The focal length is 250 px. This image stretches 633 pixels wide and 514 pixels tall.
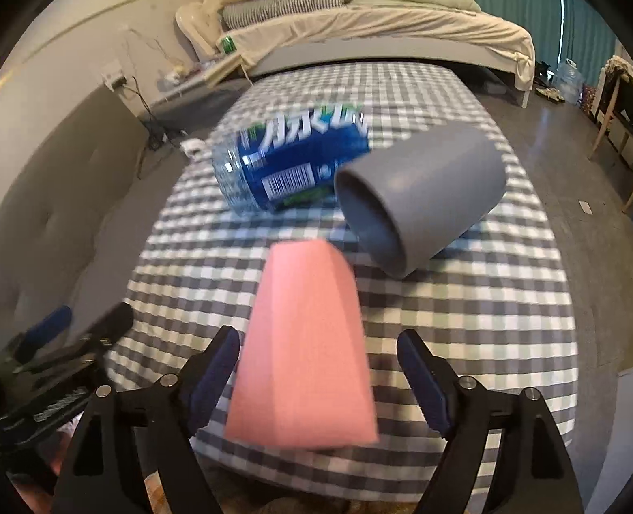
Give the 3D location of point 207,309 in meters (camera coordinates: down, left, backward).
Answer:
(0.038, 0.081, -0.171)

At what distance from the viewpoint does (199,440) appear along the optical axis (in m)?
0.120

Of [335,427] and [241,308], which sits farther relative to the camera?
[241,308]

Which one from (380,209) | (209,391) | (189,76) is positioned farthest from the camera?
(189,76)

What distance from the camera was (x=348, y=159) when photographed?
0.160 metres

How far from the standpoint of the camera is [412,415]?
0.359 feet

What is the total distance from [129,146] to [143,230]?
0.496 metres

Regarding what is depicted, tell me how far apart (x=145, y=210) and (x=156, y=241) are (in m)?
0.554

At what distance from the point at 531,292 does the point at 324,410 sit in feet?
0.506

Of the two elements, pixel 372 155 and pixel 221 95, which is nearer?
pixel 372 155

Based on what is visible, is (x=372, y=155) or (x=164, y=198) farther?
(x=164, y=198)

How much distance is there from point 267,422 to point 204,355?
0.036 meters

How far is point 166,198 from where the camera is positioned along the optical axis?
0.627 meters

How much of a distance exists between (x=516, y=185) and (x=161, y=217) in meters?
0.368

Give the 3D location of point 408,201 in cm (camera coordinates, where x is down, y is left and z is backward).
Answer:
(-2.5, -4.1, -10.4)

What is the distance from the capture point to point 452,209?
11.1 cm

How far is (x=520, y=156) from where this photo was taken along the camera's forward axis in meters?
0.818

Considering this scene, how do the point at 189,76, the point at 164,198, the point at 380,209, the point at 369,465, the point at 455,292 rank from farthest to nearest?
the point at 189,76 → the point at 164,198 → the point at 380,209 → the point at 455,292 → the point at 369,465

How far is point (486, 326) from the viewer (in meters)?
0.123

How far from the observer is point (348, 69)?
1.184 feet

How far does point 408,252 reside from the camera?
0.361ft

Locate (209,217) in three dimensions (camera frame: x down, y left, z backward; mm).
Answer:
(-39, 102, -221)

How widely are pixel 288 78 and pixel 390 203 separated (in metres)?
0.441
